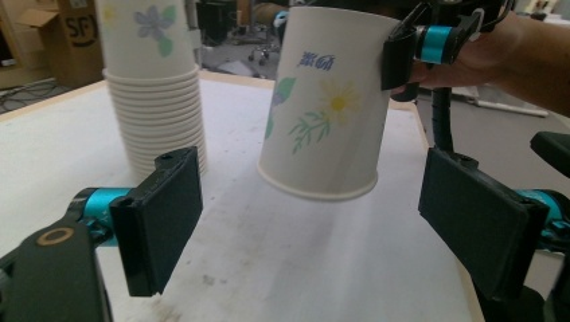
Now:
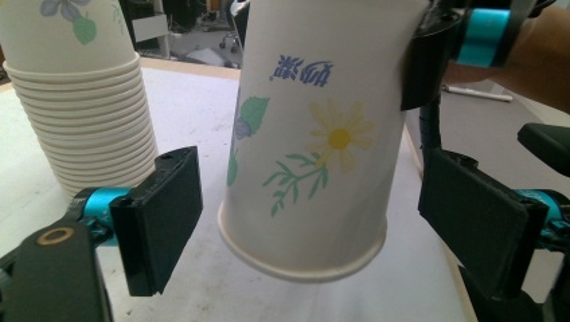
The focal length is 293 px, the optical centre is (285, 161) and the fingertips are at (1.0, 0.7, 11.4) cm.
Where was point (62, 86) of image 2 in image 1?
[143, 88]
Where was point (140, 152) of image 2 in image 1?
[194, 143]
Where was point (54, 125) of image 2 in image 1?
[133, 118]
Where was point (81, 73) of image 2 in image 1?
[158, 79]
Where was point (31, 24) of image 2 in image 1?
[129, 43]
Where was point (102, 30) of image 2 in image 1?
[176, 47]
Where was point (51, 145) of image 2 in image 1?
[129, 134]
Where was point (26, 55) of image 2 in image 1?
[121, 65]
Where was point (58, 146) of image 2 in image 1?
[134, 135]
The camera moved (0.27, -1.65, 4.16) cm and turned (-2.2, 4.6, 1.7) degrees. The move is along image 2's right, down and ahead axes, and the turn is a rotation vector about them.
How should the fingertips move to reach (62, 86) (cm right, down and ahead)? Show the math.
Same point in image 1: (143, 88)
Lens distortion: small
With the camera's turn undone = (143, 88) rotated by (2.2, -4.6, -1.7) degrees = (109, 77)
Disparity in x = 109 − 62 = 47 px
Pixels from centre = 109 − 285 = -176 px
Depth = (focal length × move right − pixels from centre × move ahead) / disparity = (293 × 0.27 − (-176) × 4.16) / 47 = (79.11 − (-732.16)) / 47 = 811.27 / 47 = 17.3 cm
Right of the camera ≈ -13.3 cm
Down from the camera ≈ -4.5 cm
From the fingertips = (right, down, depth) − fingertips = (-13.3, -4.5, 17.3) − (1.0, 0.7, 11.4) = (-14.3, -5.2, 5.9) cm
Would closing now pinch that exact spot? no
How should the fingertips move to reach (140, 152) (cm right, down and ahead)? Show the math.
Same point in image 1: (194, 143)
Lens distortion: small
With the camera's turn undone = (194, 143) rotated by (2.2, -4.6, -1.7) degrees = (166, 134)
Disparity in x = 166 − 140 = 26 px
Pixels from centre = 166 − 285 = -119 px
Depth = (focal length × move right − pixels from centre × move ahead) / disparity = (293 × 0.27 − (-119) × 4.16) / 26 = (79.11 − (-495.04)) / 26 = 574.15 / 26 = 22.1 cm
Right of the camera = (x − centre x) × depth / focal length = (140 − 285) × 22.1 / 293 = -10.9 cm
Down from the camera = (y − centre y) × depth / focal length = (152 − 161) × 22.1 / 293 = -0.7 cm
From the fingertips = (right, down, depth) − fingertips = (-10.9, -0.7, 22.1) − (1.0, 0.7, 11.4) = (-11.9, -1.4, 10.7) cm
Would closing now pinch that exact spot? no
